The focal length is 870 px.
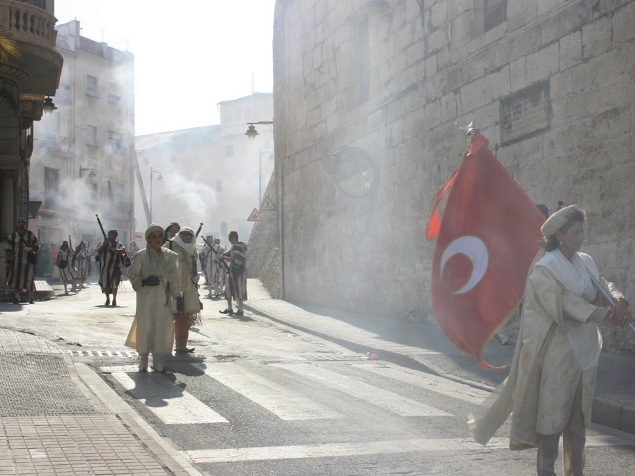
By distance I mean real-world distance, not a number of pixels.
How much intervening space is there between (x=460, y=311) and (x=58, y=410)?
3364 mm

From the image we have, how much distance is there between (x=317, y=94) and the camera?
20549 mm

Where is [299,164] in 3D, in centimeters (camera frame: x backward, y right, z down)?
(-2196, -45, -186)

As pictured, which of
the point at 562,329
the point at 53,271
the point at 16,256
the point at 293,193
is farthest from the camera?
the point at 53,271

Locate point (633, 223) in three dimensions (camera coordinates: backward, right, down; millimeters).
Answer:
(-9834, 3608, -171)

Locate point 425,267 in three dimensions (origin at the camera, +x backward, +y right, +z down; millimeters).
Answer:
(-15050, 1882, 514)

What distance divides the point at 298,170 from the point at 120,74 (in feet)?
138

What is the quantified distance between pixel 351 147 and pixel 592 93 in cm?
786

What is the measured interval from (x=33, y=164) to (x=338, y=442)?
161ft

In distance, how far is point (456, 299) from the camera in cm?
747

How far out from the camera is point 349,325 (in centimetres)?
1552

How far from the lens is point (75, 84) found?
56447 millimetres

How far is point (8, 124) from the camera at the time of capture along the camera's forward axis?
2136cm

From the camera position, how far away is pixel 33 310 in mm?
16448

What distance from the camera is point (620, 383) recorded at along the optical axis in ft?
27.0

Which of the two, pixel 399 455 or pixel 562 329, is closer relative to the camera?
pixel 562 329

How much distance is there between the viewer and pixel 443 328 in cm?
739

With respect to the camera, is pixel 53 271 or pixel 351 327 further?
pixel 53 271

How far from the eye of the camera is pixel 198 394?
8.18 meters

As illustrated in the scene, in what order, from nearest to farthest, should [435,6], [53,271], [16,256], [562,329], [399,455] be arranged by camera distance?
[562,329] → [399,455] → [435,6] → [16,256] → [53,271]

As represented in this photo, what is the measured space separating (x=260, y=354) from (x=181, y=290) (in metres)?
1.33

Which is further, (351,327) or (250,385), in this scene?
(351,327)

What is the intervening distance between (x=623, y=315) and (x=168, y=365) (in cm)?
655
